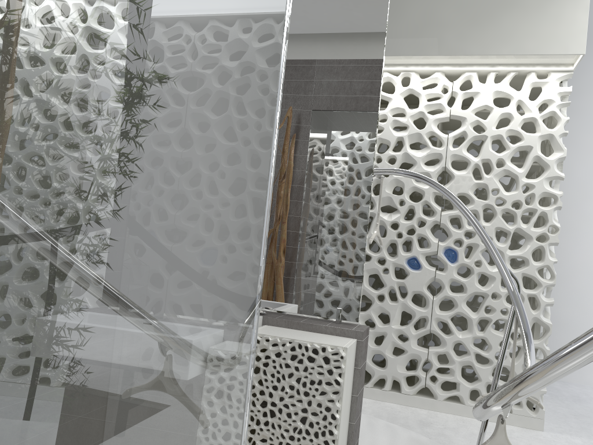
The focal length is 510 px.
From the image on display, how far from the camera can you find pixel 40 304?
0.49 meters

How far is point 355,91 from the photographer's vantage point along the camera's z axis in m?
2.71

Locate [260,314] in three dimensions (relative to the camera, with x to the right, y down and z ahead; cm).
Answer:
(-19, 48, 270)

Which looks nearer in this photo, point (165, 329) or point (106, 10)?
point (106, 10)

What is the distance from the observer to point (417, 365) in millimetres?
4953

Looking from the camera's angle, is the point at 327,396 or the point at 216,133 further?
the point at 327,396

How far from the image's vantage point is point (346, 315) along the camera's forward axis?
2.66 meters

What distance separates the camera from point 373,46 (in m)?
2.70

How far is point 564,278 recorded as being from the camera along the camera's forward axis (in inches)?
253

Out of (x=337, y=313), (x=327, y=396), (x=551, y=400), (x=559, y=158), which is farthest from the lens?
(x=551, y=400)

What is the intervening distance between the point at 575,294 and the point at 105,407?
690 cm

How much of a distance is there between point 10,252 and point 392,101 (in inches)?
188

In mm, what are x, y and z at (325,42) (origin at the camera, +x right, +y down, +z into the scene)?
(158, -973, 2779)

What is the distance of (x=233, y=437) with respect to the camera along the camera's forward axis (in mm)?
996

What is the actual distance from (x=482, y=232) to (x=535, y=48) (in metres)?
1.74

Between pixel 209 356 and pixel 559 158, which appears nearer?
pixel 209 356

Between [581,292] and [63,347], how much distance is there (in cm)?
700

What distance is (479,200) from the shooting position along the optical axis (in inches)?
182

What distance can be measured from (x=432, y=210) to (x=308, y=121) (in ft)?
8.55

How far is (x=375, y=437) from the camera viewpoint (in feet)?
11.2

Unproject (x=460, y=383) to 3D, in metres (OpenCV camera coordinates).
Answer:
(1.46, 1.44, 4.59)

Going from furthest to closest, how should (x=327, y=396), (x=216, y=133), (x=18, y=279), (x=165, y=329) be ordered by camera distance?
(x=327, y=396) → (x=216, y=133) → (x=165, y=329) → (x=18, y=279)

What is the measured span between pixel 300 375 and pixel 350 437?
46 centimetres
